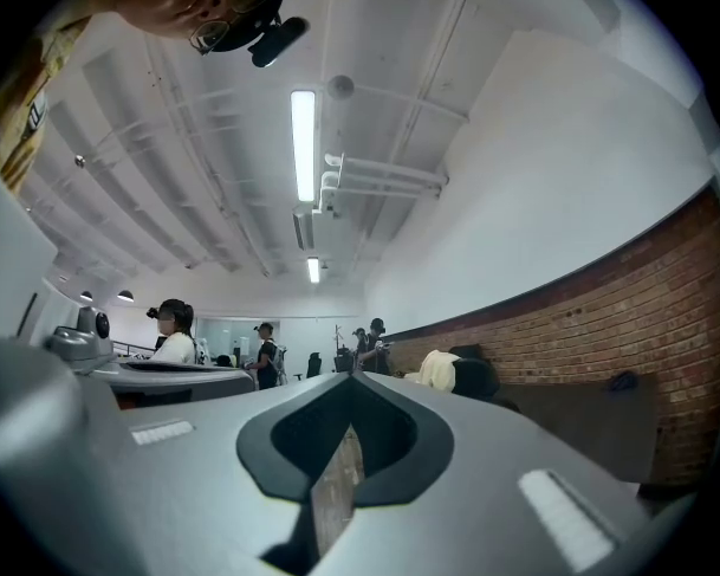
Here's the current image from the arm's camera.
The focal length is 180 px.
From the viewpoint of this photo, the spot at pixel [495, 174] is 3.7 feet away.
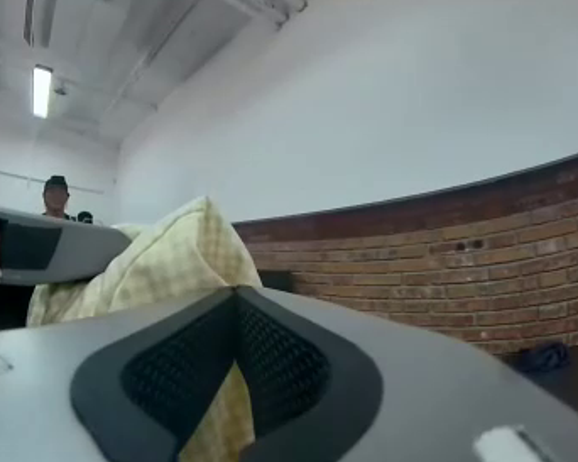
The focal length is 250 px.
From the viewpoint of this photo, the spot at pixel [357, 236] is 4.3 feet away.
